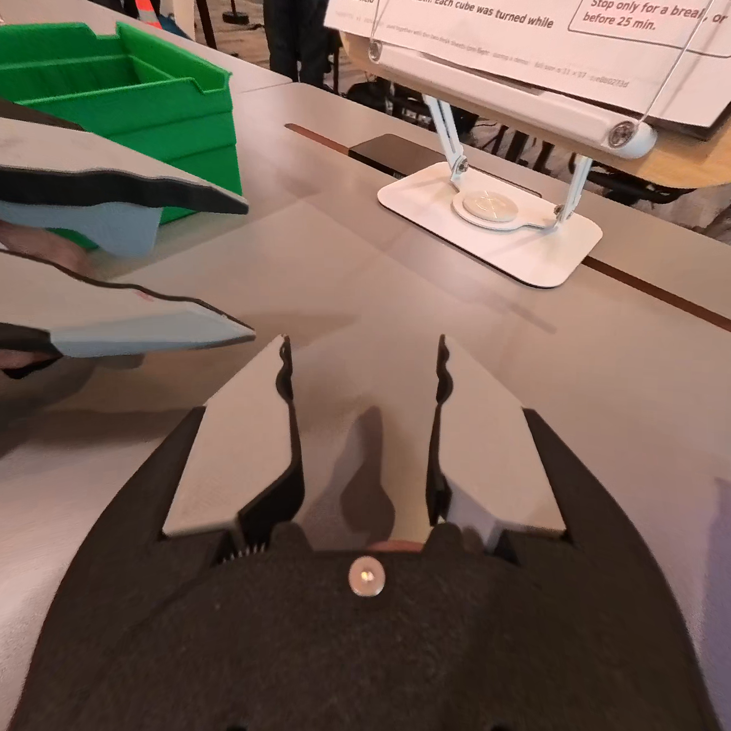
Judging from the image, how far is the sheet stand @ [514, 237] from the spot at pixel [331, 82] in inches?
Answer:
138.7 inches
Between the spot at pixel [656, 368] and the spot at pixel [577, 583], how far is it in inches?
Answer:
10.7 inches
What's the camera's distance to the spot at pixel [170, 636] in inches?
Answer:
1.7 inches
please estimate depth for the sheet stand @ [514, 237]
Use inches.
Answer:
12.9 inches
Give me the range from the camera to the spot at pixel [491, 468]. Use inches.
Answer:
2.9 inches
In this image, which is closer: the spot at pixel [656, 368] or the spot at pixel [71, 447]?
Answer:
the spot at pixel [71, 447]
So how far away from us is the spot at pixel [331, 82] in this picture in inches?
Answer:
110.6 inches
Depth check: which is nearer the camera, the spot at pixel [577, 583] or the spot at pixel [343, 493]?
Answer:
the spot at pixel [577, 583]
